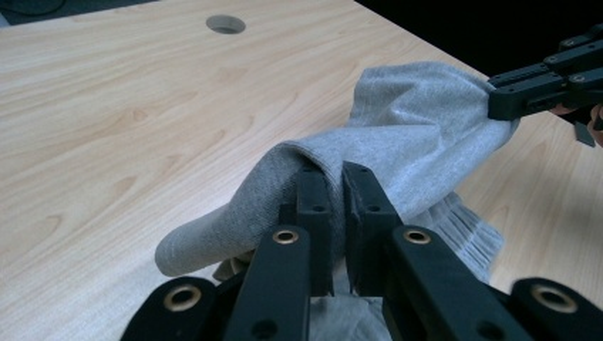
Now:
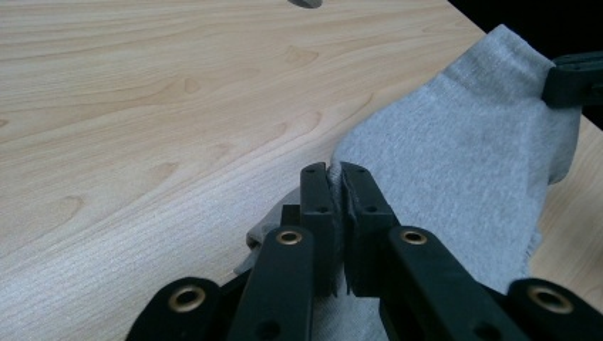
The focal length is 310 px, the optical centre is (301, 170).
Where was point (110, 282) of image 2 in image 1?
[93, 271]
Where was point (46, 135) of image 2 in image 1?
[23, 174]
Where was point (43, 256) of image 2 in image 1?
[36, 262]
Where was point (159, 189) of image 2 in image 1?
[124, 198]
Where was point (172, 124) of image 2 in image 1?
[127, 147]
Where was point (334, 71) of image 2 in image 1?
[262, 81]
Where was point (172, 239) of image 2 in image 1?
[139, 232]
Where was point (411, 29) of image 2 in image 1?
[328, 33]
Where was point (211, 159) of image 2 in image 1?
[163, 168]
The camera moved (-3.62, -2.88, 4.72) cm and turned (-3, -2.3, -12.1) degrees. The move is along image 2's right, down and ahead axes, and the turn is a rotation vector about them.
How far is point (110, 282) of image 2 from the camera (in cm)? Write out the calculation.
Match in image 1: (93, 271)
Lens distortion: small
Without the rotation = (93, 271) rotated by (3, 2.3, 12.1) degrees = (99, 209)
Disparity in y = 209 - 282 = -73 px
Pixels from centre = 209 - 170 = 39 px
Depth = (focal length * move down - pixels from centre * move ahead) / disparity = (310 * (-2.88) - 39 * 4.72) / (-73) = (-892.8 - 184.08) / (-73) = -1076.88 / (-73) = 14.8 cm
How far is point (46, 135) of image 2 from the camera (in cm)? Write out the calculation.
Match in image 1: (23, 174)
Lens distortion: small
Without the rotation = (23, 174) rotated by (3, 2.3, 12.1) degrees = (50, 103)
Disparity in y = 103 - 135 = -32 px
Pixels from centre = 103 - 170 = -67 px
Depth = (focal length * move down - pixels from centre * move ahead) / disparity = (310 * (-2.88) - (-67) * 4.72) / (-32) = (-892.8 - (-316.24)) / (-32) = -576.56 / (-32) = 18.0 cm
